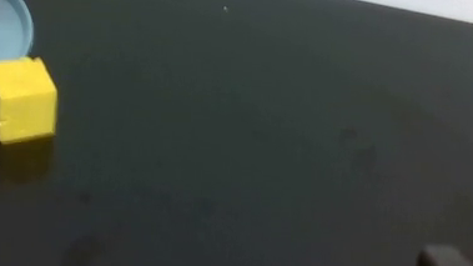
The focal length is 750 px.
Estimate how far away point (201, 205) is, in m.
0.422
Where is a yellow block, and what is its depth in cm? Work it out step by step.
Pixel: (19, 88)
Edges: (14, 60), (27, 139)
Size in pixels = √((27 - 14)² + (139 - 60)²) = 80 px
Physical size ≈ 4.7 cm
Distance from the camera = focal length × physical size / size in pixels = 750 × 4.7 / 80 = 44.1 cm
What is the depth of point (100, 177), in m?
0.424
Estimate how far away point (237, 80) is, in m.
0.515
